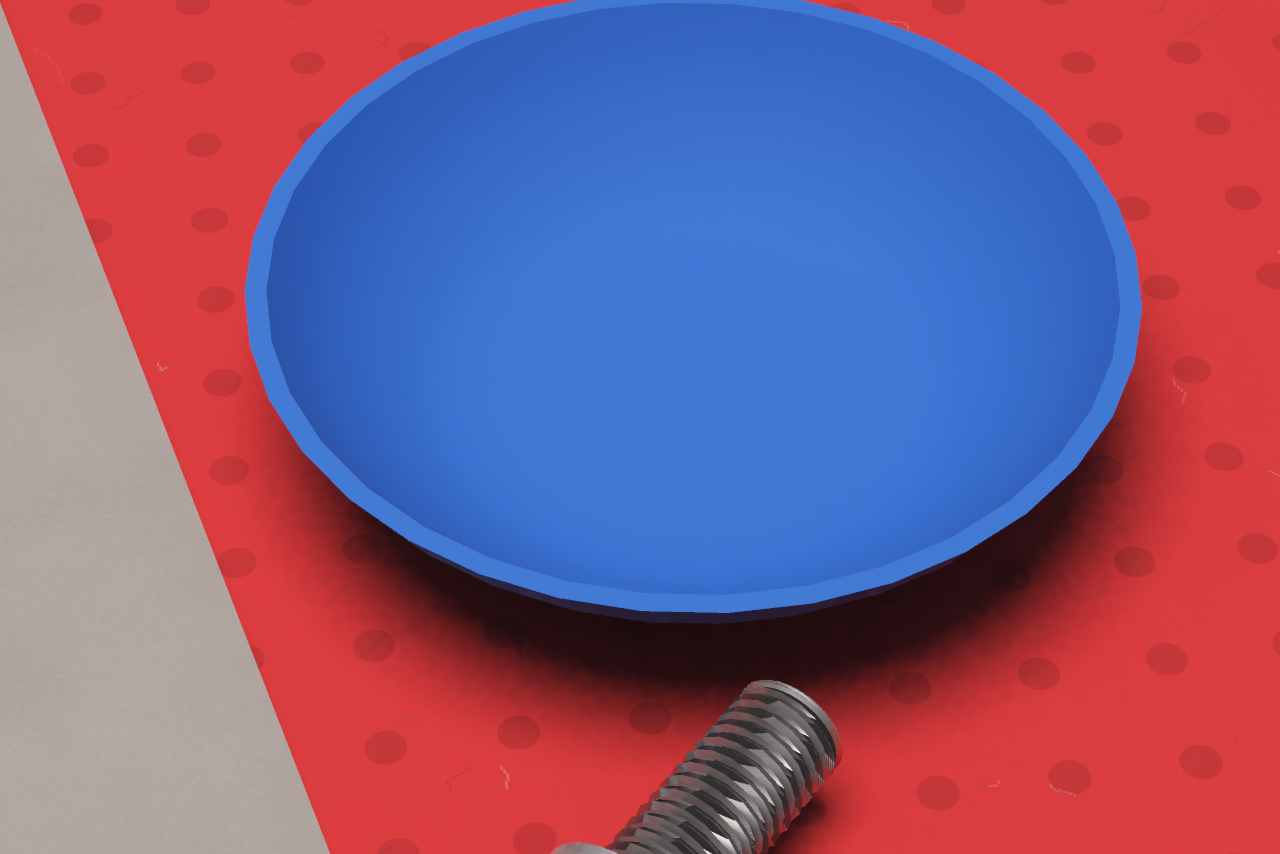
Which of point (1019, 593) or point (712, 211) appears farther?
point (712, 211)

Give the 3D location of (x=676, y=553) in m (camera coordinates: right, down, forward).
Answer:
(0.005, 0.017, 0.445)

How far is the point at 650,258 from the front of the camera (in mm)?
486

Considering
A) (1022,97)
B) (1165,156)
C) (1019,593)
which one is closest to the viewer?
(1019,593)

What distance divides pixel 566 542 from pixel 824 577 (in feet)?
0.122

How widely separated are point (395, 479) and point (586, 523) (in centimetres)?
2.8

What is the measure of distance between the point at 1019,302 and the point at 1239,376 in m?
0.036

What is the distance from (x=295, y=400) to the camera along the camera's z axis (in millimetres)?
432

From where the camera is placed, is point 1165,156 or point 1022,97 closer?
point 1022,97

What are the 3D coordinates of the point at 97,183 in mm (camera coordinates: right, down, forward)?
(-85, -38, 503)

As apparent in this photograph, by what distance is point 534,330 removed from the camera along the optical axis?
0.475 metres

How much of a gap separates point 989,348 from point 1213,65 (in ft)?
0.284

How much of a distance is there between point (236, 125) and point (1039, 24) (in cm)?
13.3

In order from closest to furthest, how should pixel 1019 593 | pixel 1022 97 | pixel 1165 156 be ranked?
pixel 1019 593 → pixel 1022 97 → pixel 1165 156

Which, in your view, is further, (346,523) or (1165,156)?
(1165,156)

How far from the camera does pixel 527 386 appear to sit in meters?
0.467

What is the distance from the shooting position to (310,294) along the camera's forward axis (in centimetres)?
45.7

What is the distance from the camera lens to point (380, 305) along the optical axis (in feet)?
1.533

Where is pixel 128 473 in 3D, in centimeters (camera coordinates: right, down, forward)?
(-7.3, 0.7, 45.9)

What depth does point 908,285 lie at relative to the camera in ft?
1.569

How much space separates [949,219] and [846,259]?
17 mm

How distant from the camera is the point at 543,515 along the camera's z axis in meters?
0.450

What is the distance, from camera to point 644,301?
479 millimetres
